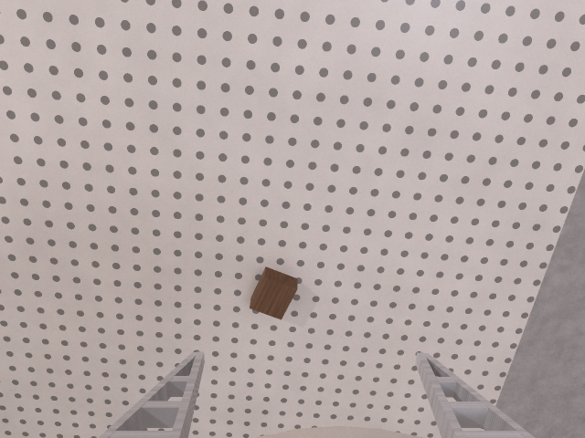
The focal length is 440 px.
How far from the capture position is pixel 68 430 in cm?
45.7

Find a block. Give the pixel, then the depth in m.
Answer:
(273, 293), 0.373 m

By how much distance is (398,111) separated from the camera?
1.084 feet

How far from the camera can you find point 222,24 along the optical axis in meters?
0.306

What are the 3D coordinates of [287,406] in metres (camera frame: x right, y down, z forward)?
(-0.005, 0.190, 0.447)

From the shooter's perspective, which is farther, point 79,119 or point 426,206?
point 426,206

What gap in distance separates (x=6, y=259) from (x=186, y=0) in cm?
26.3

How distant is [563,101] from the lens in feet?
1.078

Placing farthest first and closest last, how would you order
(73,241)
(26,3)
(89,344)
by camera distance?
(89,344), (73,241), (26,3)

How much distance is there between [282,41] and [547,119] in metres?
0.206

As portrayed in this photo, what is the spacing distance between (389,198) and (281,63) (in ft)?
0.444

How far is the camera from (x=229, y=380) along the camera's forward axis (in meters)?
0.433

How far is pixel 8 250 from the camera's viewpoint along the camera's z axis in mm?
374

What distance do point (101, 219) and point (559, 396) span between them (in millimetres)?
1834

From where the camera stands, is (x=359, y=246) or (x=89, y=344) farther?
(x=89, y=344)

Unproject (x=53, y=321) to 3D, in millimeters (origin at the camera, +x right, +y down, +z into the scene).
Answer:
(-218, 94, 403)

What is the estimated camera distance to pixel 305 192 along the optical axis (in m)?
0.356

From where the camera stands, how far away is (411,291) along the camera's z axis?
394 mm
